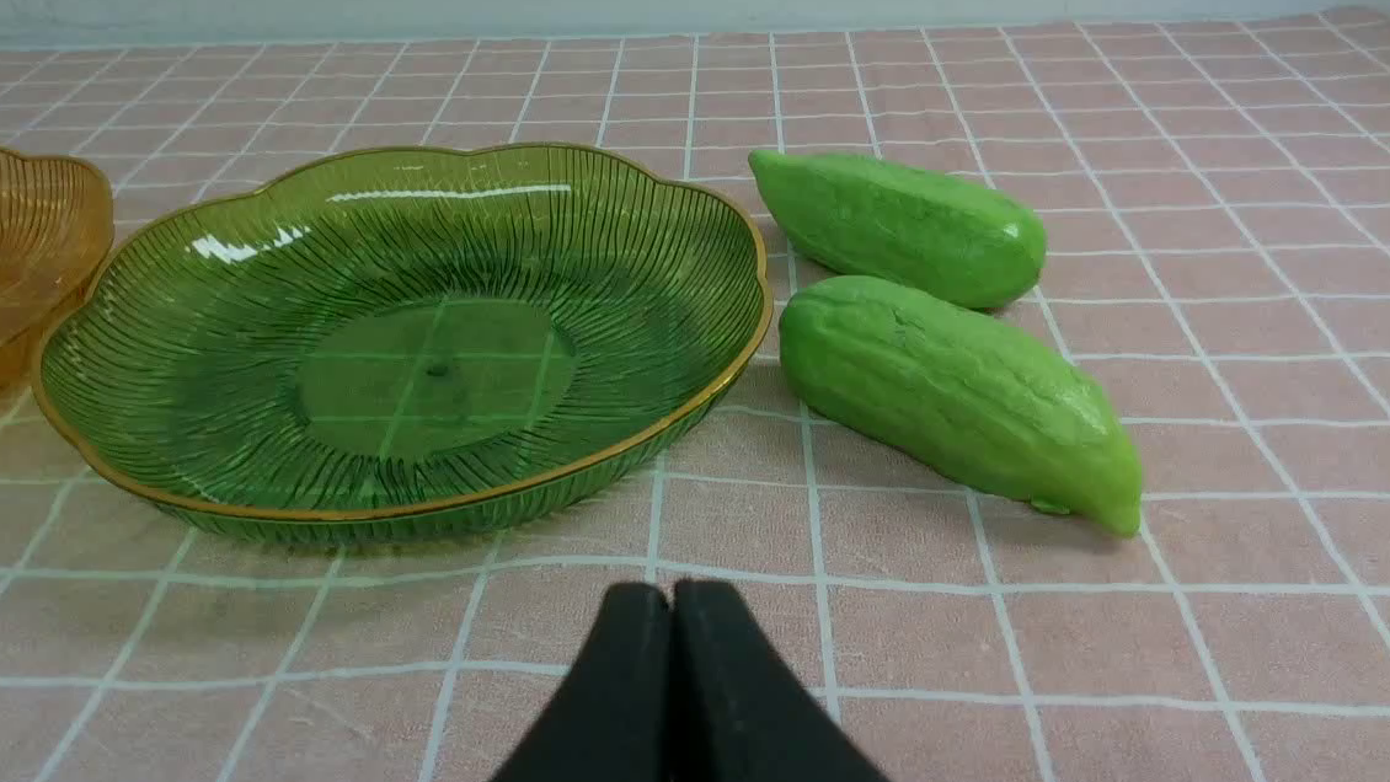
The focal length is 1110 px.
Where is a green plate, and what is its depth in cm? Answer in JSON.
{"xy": [144, 358], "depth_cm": 39.9}
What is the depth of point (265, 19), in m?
0.760
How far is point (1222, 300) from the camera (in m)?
0.439
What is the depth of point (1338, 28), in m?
0.702
